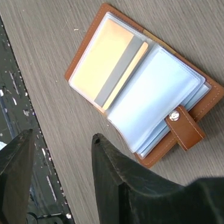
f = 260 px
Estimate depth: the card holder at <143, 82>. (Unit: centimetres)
I'd say 27.1 cm.
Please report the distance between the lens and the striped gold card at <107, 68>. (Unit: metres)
0.288 m, roughly.
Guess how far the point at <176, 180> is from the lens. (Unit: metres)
Estimated at 0.284 m.
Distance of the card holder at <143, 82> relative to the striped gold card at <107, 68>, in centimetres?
That's roughly 4.5 cm.
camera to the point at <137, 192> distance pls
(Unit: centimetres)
Close to 6.9 cm.
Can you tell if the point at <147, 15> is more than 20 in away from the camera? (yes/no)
No.
